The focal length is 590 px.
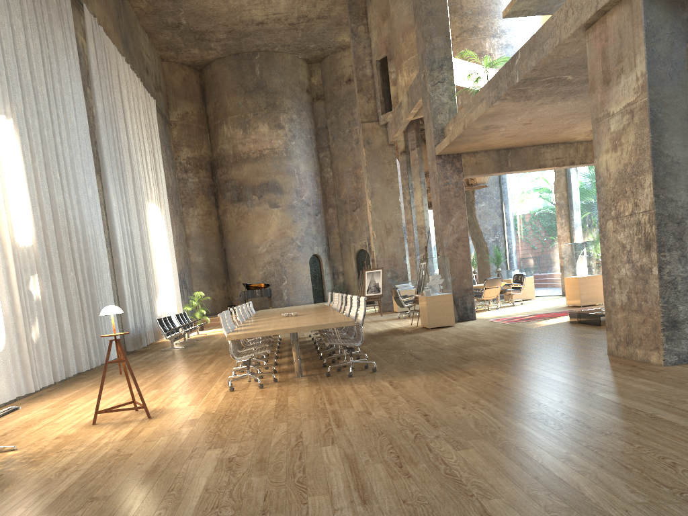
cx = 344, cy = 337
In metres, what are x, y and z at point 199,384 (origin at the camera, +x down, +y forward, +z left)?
(0.68, 8.62, 2.11)

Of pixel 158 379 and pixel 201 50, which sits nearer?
pixel 158 379

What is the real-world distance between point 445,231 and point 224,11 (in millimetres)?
14237

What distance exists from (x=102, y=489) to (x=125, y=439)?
4.94 ft

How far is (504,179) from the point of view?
102 feet

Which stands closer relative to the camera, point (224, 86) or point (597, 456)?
point (597, 456)

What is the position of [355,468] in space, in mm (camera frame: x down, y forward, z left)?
(888, 4007, -75)

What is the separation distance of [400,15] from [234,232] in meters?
12.7

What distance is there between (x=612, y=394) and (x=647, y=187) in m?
2.38

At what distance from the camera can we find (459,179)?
1356 centimetres

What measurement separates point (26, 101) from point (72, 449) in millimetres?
7629

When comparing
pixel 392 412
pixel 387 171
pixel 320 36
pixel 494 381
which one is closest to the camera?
pixel 392 412

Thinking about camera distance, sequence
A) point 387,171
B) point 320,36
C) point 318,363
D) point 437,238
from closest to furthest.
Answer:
point 318,363 → point 437,238 → point 387,171 → point 320,36

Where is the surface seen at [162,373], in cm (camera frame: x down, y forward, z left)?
(63, 1036, 318)

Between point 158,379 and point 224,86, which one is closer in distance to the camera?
point 158,379

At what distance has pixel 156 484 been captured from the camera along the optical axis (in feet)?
13.6

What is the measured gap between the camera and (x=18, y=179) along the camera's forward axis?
960 centimetres

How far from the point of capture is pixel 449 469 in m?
3.77

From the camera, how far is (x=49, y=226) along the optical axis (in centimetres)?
1071

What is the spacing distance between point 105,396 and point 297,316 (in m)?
3.17

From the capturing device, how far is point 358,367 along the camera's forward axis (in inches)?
335

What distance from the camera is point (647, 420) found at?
4344 mm

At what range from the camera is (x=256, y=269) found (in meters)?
26.7
